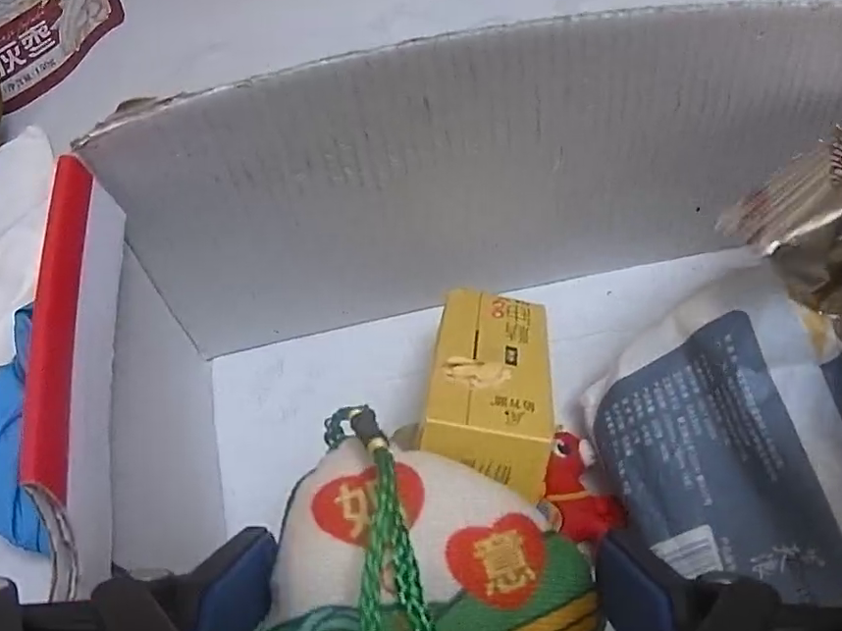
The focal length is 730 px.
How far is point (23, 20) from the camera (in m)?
0.311
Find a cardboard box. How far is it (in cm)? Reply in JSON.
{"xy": [554, 116], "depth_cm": 19.1}
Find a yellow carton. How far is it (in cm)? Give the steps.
Position in the image: (491, 379)
Edge pixels: (427, 381), (553, 406)
Size in pixels = sqrt((553 - 427)^2 + (406 - 381)^2) = 128 px
Real size ≈ 3.1 cm
Distance from the camera = focal length * real size / size in pixels = 730 * 3.1 / 128 = 17.7 cm
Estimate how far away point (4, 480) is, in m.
0.205
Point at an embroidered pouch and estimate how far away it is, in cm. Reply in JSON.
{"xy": [427, 586], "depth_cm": 13.0}
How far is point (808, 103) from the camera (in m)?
0.197
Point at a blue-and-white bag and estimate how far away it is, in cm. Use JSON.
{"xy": [751, 458], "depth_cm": 17.0}
